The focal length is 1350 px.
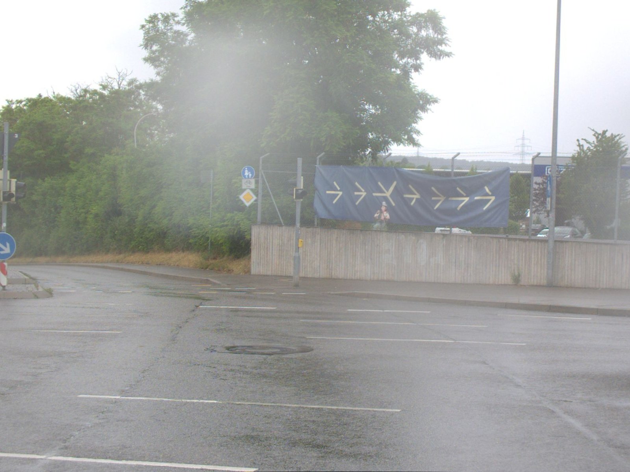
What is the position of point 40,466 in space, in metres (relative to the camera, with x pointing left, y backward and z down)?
(1.76, -8.67, 1.47)

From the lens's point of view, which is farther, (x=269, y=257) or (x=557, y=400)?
(x=269, y=257)

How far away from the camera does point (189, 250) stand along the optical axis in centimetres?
5843

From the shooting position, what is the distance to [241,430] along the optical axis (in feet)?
33.5

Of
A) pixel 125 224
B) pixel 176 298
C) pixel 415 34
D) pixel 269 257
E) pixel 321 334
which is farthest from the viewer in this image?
pixel 125 224

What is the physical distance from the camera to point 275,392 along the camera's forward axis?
12.5 meters

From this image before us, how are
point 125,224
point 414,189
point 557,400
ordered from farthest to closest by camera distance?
point 125,224 → point 414,189 → point 557,400

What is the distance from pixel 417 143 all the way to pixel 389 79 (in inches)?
89.7

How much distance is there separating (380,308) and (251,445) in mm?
16319

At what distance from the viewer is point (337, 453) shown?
9174 millimetres

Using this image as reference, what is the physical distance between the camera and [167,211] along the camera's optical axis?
6354cm

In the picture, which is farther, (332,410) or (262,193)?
(262,193)

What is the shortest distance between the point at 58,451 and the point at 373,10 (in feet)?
108

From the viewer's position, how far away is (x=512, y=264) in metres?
33.5

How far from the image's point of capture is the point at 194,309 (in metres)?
24.4

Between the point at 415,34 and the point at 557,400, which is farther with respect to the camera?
the point at 415,34

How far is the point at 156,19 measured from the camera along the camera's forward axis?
52.4 m

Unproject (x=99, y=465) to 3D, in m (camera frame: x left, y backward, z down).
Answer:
(1.38, -8.67, 1.47)

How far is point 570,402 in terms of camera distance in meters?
12.0

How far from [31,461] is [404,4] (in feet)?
125

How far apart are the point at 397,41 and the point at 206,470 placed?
33.7m

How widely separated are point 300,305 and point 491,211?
9.41 meters

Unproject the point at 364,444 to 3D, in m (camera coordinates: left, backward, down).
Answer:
(-0.35, -9.60, 1.47)
